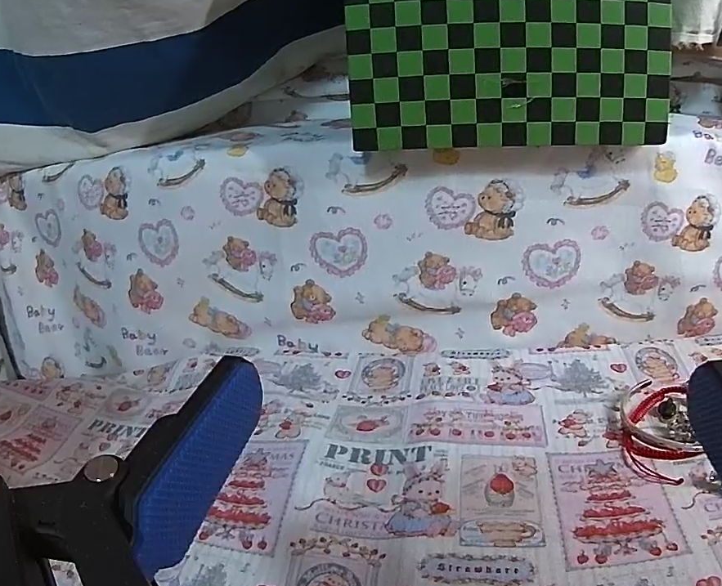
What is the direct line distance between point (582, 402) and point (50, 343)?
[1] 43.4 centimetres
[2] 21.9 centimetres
[1]

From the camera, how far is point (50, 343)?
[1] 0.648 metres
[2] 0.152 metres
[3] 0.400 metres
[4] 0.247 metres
[3]

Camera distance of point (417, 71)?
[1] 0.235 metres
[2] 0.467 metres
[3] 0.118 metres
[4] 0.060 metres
[1]

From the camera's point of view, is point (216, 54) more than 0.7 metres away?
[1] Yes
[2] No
[2]

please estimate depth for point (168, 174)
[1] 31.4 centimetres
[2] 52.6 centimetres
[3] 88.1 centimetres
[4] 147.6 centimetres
[1]

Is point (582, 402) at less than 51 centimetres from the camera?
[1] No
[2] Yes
[2]

